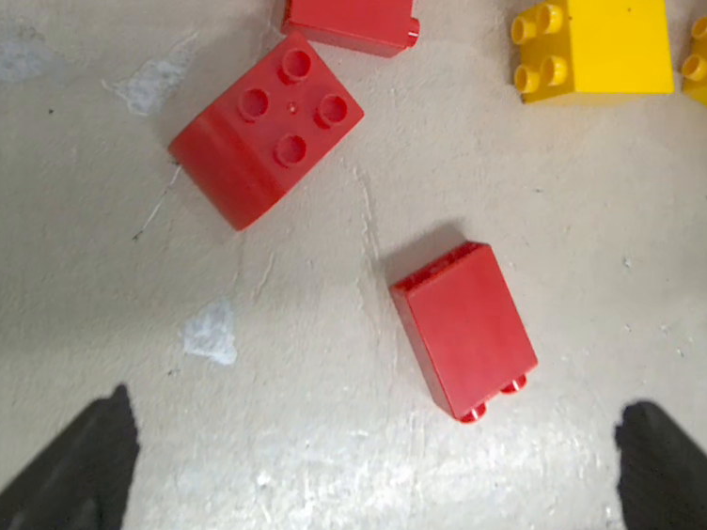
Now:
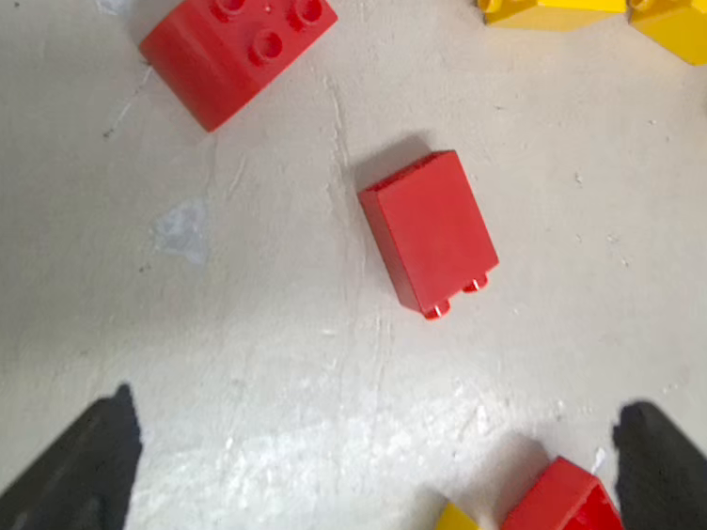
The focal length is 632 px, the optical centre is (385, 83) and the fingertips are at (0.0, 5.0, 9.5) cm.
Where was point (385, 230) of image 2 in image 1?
[416, 328]
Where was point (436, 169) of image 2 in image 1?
[469, 265]
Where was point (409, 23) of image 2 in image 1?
[442, 106]
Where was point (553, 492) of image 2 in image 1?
out of view
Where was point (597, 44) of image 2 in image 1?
[646, 117]
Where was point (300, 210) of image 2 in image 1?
[329, 307]
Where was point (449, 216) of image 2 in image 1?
[483, 315]
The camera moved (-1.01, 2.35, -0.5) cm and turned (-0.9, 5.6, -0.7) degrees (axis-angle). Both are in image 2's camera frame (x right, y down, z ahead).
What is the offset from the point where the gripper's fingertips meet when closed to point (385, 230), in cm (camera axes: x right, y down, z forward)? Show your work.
In image 1: (416, 328)
Lens distortion: small
Without the rotation = (416, 328) rotated by (0.9, -5.6, 0.7) degrees = (351, 317)
Shift in y = 317 - 230 = 87 px
Pixels from centre = 317 - 83 = 234 px
Depth = (focal length · move down - pixels from centre · move ahead) / shift = (632 · 2.35 - 234 · (-0.5)) / 87 = (1485.2 - (-117)) / 87 = 1602.2 / 87 = 18.4 cm
Right of the camera ≈ 0.0 cm
Down from the camera ≈ 4.0 cm
Offset = (right, down, depth) - fingertips = (0.0, 4.0, 18.4) - (0.0, 5.0, 9.5) = (0.0, -1.0, 8.9) cm
Is that point where the fingertips would close? no
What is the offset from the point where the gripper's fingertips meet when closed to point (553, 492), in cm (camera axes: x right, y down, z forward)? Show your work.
In image 1: out of view, so can't triangulate
Depth by eye ≈ 20.3 cm
Right of the camera ≈ 5.4 cm
Down from the camera ≈ 12.3 cm
Offset = (right, down, depth) - fingertips = (5.4, 12.3, 20.3) - (0.0, 5.0, 9.5) = (5.4, 7.3, 10.8) cm
Is that point where the fingertips would close? no
